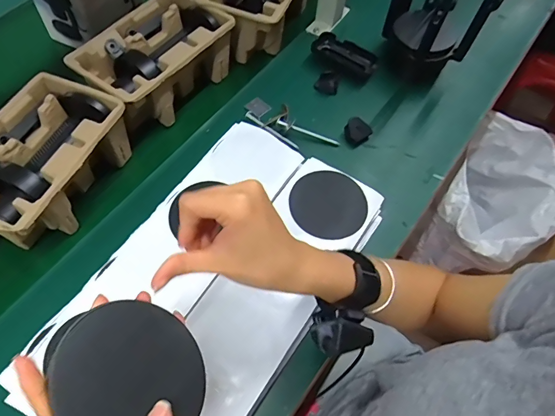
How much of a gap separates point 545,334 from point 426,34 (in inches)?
18.02

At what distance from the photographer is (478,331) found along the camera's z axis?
1.334ft

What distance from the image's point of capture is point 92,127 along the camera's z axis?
48.7cm

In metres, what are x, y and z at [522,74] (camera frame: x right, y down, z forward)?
(0.660, -0.363, 1.146)

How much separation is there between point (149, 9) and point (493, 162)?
2.823ft

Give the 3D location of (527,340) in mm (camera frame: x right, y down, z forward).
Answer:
(167, 90, 285)

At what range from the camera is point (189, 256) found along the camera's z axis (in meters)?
0.29

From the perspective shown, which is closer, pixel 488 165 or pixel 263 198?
pixel 263 198

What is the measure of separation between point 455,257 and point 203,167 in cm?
63.5

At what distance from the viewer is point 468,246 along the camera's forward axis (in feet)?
2.66

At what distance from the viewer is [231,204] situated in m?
0.28

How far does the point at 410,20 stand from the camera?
0.66 metres

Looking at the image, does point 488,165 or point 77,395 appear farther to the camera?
point 488,165

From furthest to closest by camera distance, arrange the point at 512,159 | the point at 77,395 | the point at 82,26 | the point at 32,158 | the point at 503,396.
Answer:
the point at 512,159 → the point at 82,26 → the point at 32,158 → the point at 503,396 → the point at 77,395

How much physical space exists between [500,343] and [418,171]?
13.34 inches

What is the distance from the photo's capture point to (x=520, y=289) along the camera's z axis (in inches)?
12.62

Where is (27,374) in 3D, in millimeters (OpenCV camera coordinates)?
(-145, 97, 218)

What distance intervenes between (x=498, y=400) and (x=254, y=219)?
187mm

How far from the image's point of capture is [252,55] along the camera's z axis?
691 millimetres

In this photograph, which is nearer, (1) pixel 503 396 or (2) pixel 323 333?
(1) pixel 503 396

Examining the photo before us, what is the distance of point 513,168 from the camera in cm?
97.7

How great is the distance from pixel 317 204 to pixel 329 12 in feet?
1.36

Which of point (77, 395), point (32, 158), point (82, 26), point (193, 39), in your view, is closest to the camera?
point (77, 395)
